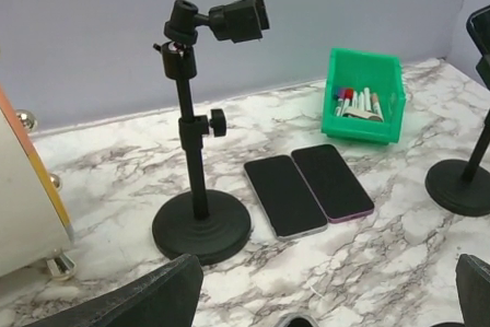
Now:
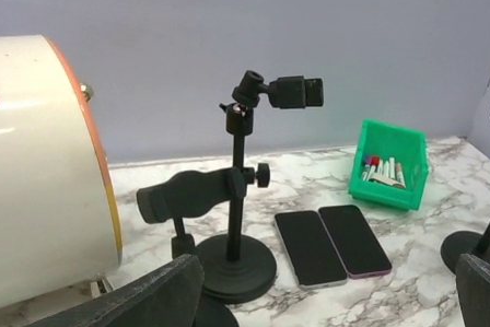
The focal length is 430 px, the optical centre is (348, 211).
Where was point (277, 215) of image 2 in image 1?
[246, 164]
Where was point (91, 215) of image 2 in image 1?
[19, 191]
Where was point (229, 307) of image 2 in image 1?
[203, 269]
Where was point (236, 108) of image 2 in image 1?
[172, 48]
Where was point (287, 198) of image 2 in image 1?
[256, 144]
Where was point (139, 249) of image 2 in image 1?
[100, 218]
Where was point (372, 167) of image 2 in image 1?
[346, 101]
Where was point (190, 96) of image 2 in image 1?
[133, 41]
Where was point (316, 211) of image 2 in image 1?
[289, 155]
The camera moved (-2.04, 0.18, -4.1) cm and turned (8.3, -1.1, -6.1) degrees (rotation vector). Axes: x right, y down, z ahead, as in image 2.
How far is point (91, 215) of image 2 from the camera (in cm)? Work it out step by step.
Same point in image 1: (19, 191)
Lens distortion: small
Without the rotation = (19, 191) rotated by (-8.3, 1.1, 6.1) degrees = (33, 219)
Parallax in x = 33 − 91 = -58 px
Pixels from centre = 33 − 348 = -315 px
Depth = (focal length × move right − pixels from centre × move ahead) ÷ parallax = (430 × (-2.04) − (-315) × (-4.1)) ÷ (-58) = (-877.2 − 1291.5) ÷ (-58) = -2168.7 ÷ (-58) = 37.4 cm
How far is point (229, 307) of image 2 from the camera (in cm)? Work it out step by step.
Same point in image 1: (203, 269)
Lens distortion: small
Without the rotation = (203, 269) rotated by (-8.3, 1.1, 6.1) degrees = (199, 318)
Parallax in x = 199 − 229 = -30 px
Pixels from centre = 199 − 348 = -149 px
Depth = (focal length × move right − pixels from centre × move ahead) ÷ parallax = (430 × (-2.04) − (-149) × (-4.1)) ÷ (-30) = (-877.2 − 610.9) ÷ (-30) = -1488.1 ÷ (-30) = 49.6 cm
